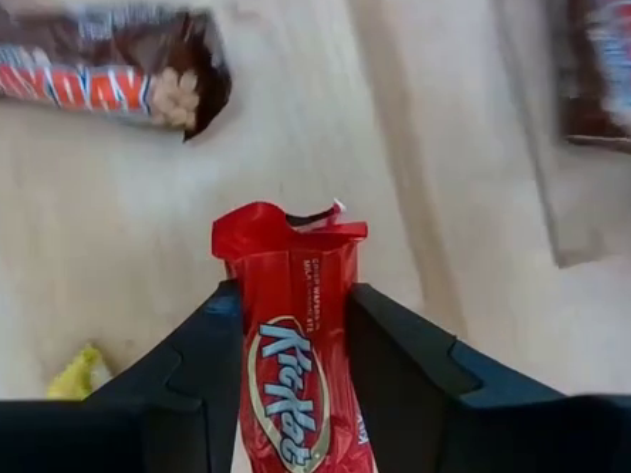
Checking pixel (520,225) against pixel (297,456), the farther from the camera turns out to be pixel (520,225).
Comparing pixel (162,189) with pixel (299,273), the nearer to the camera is pixel (299,273).
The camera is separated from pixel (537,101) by 15.2 centimeters.
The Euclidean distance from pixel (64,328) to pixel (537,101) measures 17.1 centimeters.
